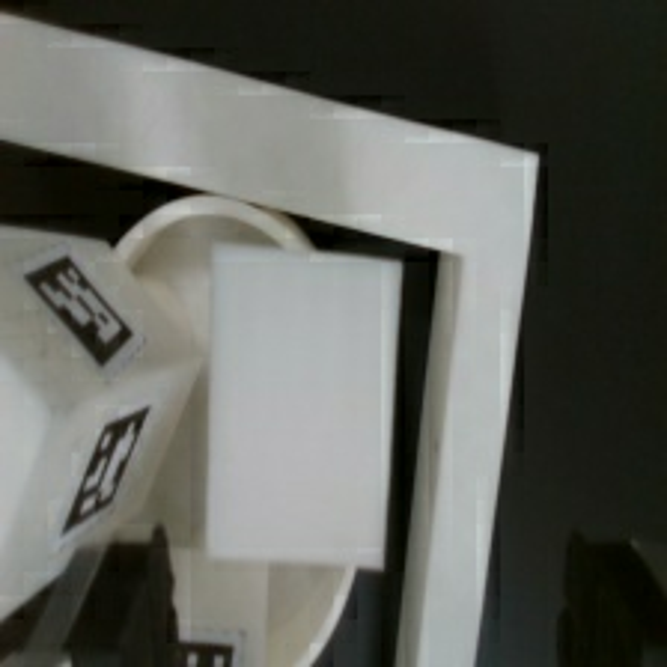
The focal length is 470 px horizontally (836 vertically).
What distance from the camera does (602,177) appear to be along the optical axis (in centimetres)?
17.6

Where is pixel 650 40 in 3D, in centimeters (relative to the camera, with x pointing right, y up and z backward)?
(11.4, 5.9, -17.1)

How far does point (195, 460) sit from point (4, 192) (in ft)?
0.285

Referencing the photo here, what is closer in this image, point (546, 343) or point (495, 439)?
point (495, 439)

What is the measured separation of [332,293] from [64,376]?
0.056 metres

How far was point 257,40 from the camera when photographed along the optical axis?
167mm

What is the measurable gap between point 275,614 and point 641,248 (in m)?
0.160

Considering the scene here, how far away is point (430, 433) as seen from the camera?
0.561ft

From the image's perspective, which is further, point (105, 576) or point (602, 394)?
point (602, 394)

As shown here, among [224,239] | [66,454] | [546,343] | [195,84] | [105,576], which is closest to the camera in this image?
[105,576]

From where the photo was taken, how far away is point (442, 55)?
0.556 feet

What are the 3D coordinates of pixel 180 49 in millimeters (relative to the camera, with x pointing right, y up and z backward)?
(-56, 55, -167)

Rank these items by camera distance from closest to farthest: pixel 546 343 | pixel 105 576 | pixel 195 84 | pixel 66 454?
pixel 105 576 < pixel 66 454 < pixel 195 84 < pixel 546 343

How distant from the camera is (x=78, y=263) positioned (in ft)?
0.414

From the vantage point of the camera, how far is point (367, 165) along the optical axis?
5.67 inches

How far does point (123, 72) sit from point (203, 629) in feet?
0.312

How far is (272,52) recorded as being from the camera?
16.8 centimetres

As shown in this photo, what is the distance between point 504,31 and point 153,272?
0.132m

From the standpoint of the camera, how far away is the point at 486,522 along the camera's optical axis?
16.0cm

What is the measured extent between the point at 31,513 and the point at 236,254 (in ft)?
0.172

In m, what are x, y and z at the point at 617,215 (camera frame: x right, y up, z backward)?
(0.106, 0.024, -0.178)

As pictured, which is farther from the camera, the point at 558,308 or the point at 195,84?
the point at 558,308

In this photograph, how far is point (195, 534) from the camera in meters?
0.176
